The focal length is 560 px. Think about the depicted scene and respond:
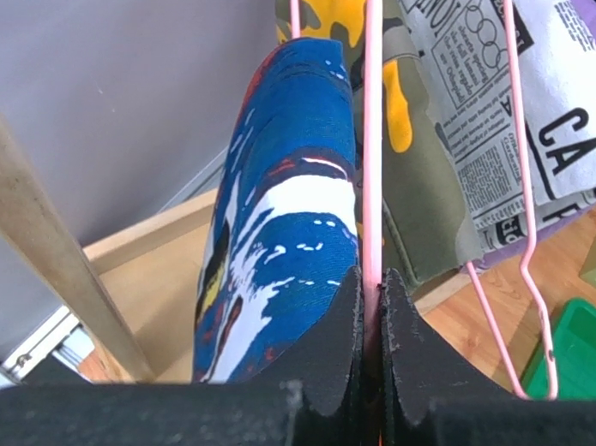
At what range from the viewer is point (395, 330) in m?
0.10

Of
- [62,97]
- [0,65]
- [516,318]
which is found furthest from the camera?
[516,318]

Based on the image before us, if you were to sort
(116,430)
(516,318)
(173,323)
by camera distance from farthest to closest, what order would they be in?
(516,318)
(173,323)
(116,430)

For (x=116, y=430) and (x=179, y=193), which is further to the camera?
(x=179, y=193)

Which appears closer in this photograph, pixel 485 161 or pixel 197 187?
pixel 485 161

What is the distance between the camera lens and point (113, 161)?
1.780ft

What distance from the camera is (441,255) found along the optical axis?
1.069ft

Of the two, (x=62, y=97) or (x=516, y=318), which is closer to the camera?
(x=62, y=97)

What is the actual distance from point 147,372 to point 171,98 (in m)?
0.26

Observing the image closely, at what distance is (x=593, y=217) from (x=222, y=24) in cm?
57.5

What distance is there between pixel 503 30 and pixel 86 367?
51.4 centimetres

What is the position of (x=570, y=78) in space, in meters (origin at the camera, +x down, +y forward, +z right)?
(-0.095, 0.340, 0.178)

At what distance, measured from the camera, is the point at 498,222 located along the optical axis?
436 millimetres

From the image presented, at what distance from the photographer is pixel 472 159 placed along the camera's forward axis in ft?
1.44

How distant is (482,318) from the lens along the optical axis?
0.67m

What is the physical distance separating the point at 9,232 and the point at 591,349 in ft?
2.27

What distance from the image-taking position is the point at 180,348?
1.996ft

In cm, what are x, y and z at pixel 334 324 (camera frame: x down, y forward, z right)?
(1.9, 10.3, 0.7)

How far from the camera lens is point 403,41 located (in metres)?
0.36

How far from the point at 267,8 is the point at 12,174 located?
0.45m

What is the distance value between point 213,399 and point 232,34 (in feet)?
1.80

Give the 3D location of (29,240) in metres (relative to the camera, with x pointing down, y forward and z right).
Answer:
(0.006, 0.200, -0.088)

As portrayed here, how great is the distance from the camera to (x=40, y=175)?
1.542 ft
